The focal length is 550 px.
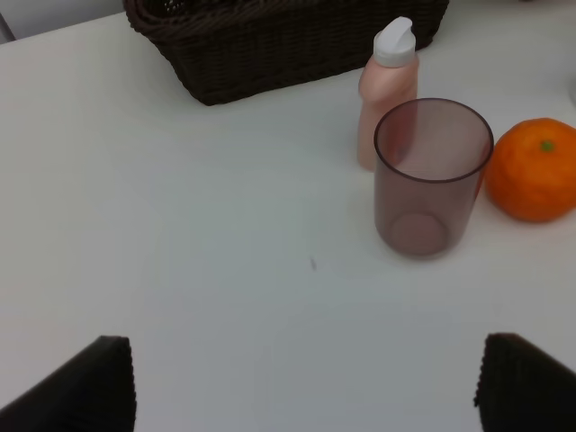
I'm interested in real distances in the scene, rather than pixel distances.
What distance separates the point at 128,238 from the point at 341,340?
0.182 metres

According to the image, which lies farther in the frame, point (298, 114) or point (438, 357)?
point (298, 114)

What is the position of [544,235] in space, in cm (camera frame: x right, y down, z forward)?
(18.9, 1.7, 40.6)

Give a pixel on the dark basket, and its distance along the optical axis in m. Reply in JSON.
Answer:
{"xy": [271, 46], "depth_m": 0.470}

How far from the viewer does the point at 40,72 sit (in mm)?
547

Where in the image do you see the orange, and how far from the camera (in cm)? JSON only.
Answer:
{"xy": [535, 170], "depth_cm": 38.1}

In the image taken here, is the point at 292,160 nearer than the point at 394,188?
No

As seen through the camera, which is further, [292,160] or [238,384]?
[292,160]

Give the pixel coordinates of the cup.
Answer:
(432, 175)

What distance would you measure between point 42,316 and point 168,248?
0.098 meters

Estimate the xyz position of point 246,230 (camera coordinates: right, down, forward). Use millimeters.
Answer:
(-32, 14, 424)

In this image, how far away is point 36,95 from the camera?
52.6cm

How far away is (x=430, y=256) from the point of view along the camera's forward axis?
40.0cm

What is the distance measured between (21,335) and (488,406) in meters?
0.357

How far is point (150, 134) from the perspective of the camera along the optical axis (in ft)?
1.601

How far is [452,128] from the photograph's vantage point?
1.177 ft

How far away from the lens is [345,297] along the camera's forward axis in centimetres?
38.6

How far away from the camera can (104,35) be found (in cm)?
57.6

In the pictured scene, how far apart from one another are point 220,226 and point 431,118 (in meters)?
0.177

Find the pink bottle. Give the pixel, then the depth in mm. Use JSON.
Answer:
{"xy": [387, 90], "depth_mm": 388}

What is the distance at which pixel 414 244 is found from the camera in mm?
378
